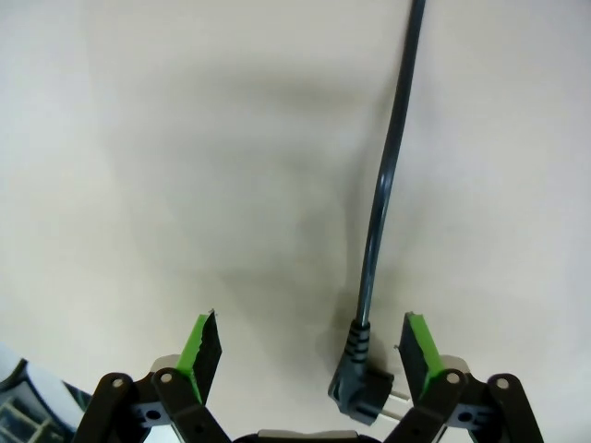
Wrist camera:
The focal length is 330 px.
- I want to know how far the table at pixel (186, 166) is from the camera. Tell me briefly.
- Measured from the camera, the table at pixel (186, 166) is 0.171 m away.
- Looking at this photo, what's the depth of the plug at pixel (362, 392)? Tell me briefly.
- The depth of the plug at pixel (362, 392) is 0.172 m.
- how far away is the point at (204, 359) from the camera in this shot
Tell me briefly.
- The camera sees the point at (204, 359) at a depth of 0.115 m.
